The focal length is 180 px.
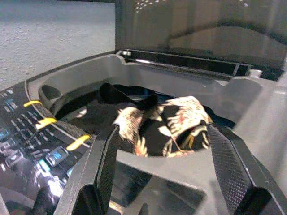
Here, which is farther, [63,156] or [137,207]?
[63,156]

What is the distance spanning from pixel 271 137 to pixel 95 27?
0.637 metres

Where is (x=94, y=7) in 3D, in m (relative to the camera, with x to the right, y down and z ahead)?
(-0.169, -0.334, 0.621)

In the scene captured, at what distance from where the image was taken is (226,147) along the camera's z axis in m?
0.085

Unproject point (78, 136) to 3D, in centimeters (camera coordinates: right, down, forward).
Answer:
(-7.3, 3.5, 20.2)

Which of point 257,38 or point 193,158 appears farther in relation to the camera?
point 257,38

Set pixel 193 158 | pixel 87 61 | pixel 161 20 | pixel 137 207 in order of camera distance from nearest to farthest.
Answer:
pixel 137 207 → pixel 193 158 → pixel 161 20 → pixel 87 61

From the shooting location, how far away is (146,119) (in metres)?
0.363

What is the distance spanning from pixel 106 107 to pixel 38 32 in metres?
0.360

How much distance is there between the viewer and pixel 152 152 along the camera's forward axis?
0.989 feet

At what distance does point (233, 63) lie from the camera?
343 millimetres

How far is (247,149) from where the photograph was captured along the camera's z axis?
0.079 m

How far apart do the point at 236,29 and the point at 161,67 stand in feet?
0.594

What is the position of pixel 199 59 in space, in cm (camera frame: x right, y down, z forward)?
(11.9, -9.6, 38.4)

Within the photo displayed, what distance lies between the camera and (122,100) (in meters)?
0.385

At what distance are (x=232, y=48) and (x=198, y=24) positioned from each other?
92mm

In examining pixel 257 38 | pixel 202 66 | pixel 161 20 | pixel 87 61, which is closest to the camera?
pixel 257 38

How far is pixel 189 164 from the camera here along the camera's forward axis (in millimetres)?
157

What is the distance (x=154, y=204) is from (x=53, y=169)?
0.331 ft

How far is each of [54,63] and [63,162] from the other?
503mm

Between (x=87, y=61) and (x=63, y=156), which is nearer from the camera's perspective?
(x=63, y=156)

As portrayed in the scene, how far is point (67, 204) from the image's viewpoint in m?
0.061

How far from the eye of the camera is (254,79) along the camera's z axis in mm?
306
